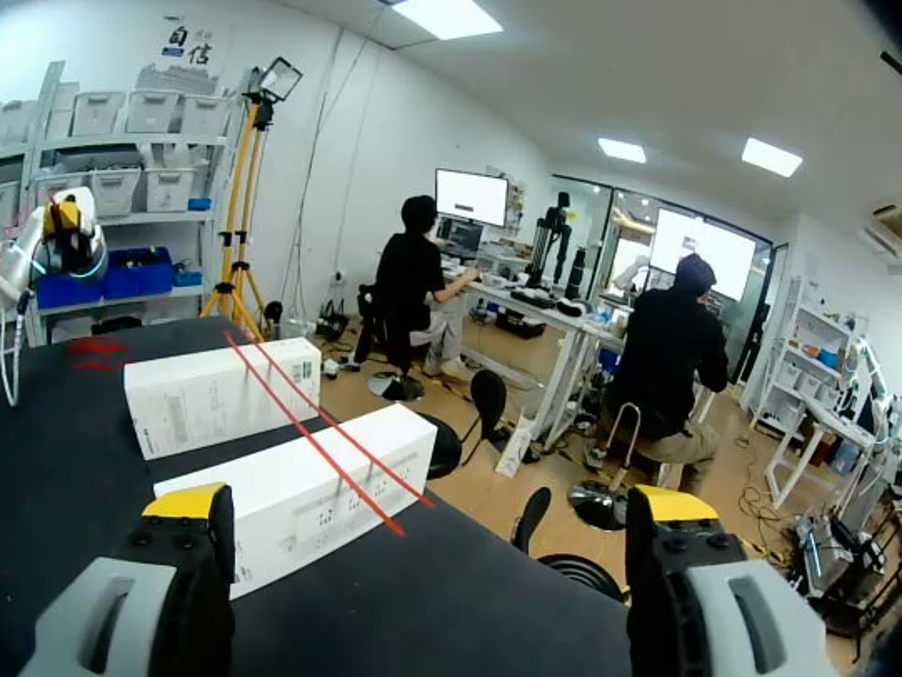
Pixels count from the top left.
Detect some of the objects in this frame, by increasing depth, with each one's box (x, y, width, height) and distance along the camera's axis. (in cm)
1. white cardboard box: [153, 404, 284, 195]; 23.9 cm
2. white cardboard box: [123, 338, 197, 122]; 35.6 cm
3. black chair: [510, 487, 119, 117]; 74.4 cm
4. white storage bin: [182, 95, 50, 42]; 126.9 cm
5. white storage bin: [147, 168, 46, 44]; 127.0 cm
6. white desk: [464, 282, 161, 170]; 168.7 cm
7. yellow tripod: [200, 98, 72, 244]; 180.1 cm
8. computer monitor: [435, 168, 75, 59]; 233.8 cm

